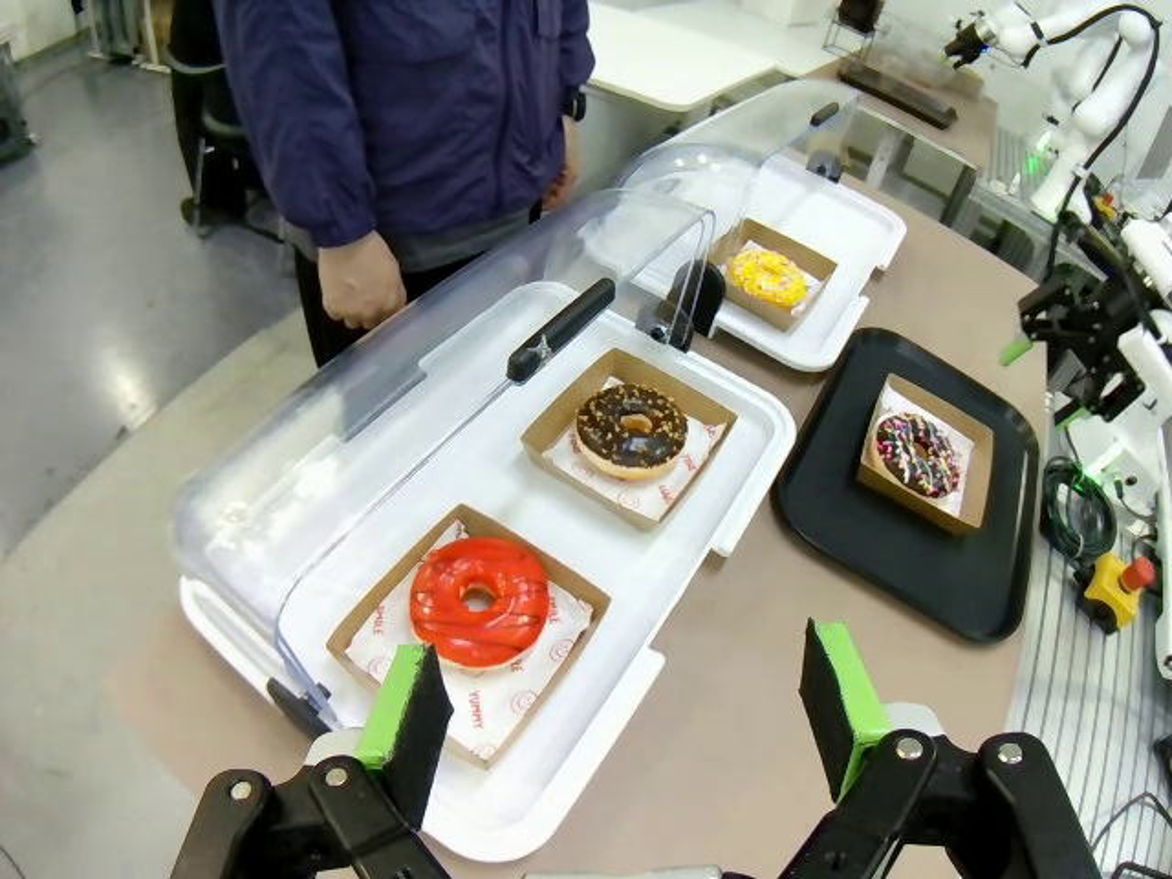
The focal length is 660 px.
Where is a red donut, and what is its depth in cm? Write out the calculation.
Location: (473, 640)
Edge pixels: (411, 602), (548, 602)
Apparent span = 548 - 411 = 137 px
Real span ~ 9.1 cm
Depth = focal length * real span / apparent span = 660 * 9.1 / 137 = 43.8 cm
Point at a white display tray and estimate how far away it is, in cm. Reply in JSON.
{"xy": [495, 813], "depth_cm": 36.6}
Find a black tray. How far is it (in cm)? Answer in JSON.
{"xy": [965, 581], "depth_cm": 52.5}
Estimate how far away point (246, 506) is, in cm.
31.6
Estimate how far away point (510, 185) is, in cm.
64.4
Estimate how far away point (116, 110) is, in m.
2.666
